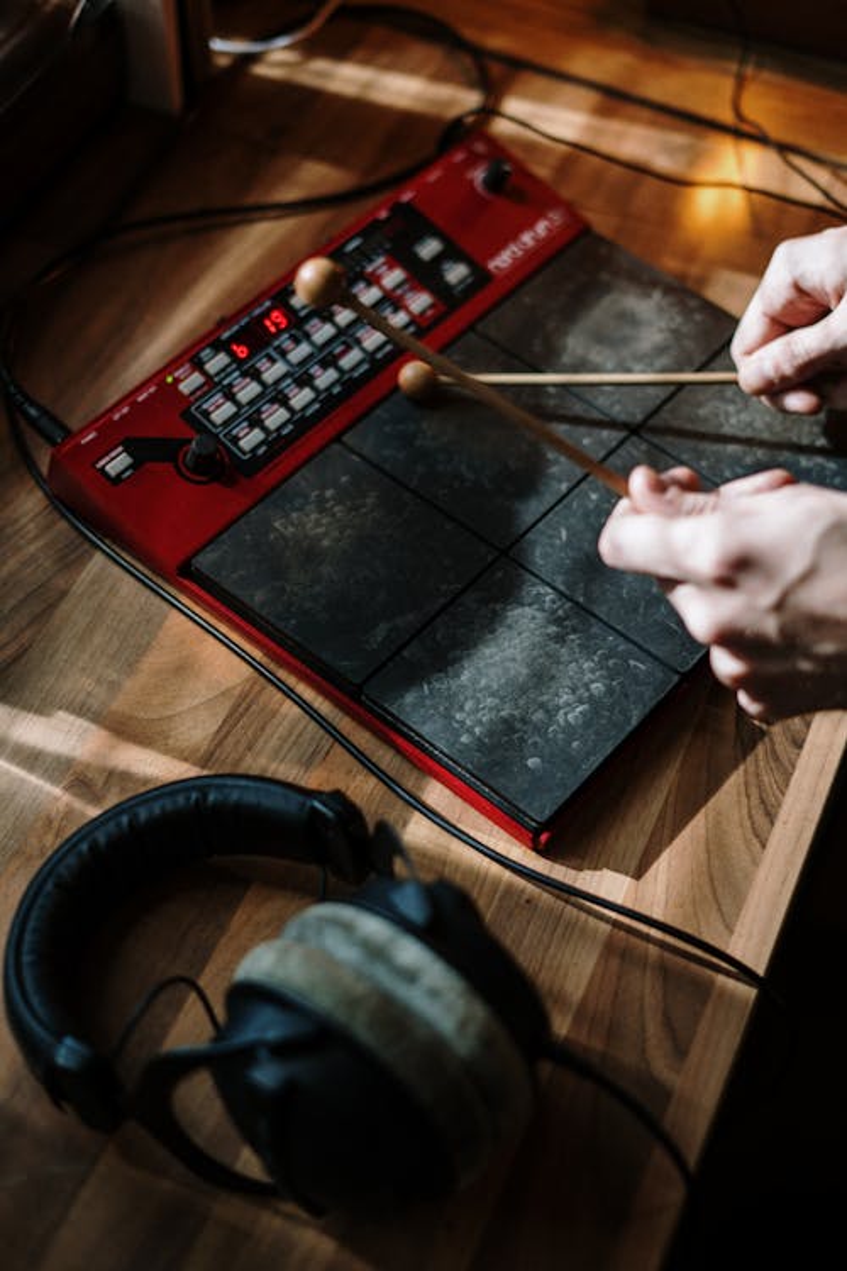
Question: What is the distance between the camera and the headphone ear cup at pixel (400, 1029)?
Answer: 64.7cm

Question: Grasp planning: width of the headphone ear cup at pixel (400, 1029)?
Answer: 9.5cm

